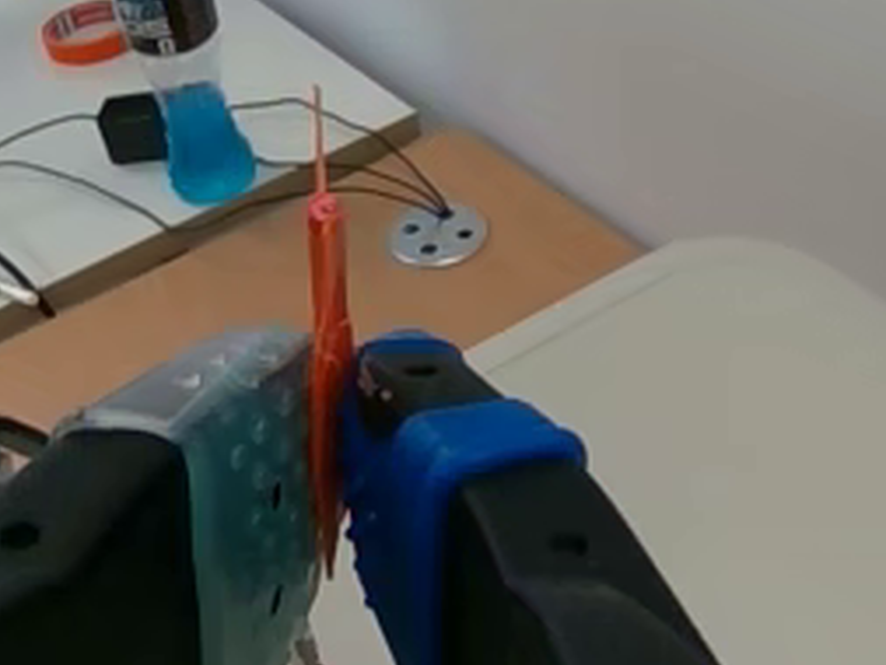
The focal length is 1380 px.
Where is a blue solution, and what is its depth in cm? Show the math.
Pixel: (211, 159)
Endpoints: (184, 85), (222, 198)
Size in pixels = sqrt((222 - 184)^2 + (198 - 85)^2) = 119 px
Real size: about 9.5 cm
Distance = focal length * real size / size in pixels = 1380 * 9.5 / 119 = 110.2 cm
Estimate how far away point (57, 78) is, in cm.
125.5
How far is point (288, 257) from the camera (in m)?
1.026
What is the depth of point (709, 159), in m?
0.875
